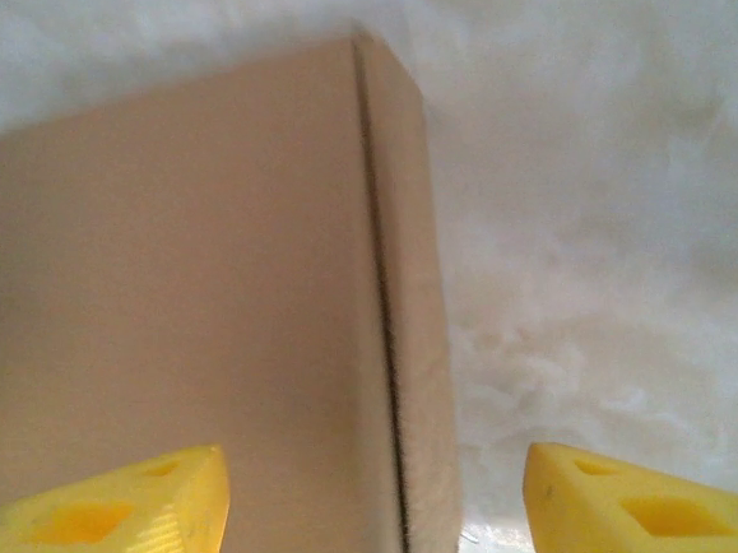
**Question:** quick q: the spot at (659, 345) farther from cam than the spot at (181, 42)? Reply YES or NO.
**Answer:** NO

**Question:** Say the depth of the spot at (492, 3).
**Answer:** 0.162 metres

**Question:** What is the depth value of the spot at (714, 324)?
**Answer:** 0.145 metres

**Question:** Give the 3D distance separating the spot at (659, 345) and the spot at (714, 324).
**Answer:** 0.016 metres

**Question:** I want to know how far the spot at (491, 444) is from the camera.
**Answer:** 0.169 metres

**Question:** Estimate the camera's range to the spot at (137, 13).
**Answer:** 0.213 metres

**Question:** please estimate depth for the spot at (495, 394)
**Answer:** 0.168 metres

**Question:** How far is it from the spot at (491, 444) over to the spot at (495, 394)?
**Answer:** 0.017 metres

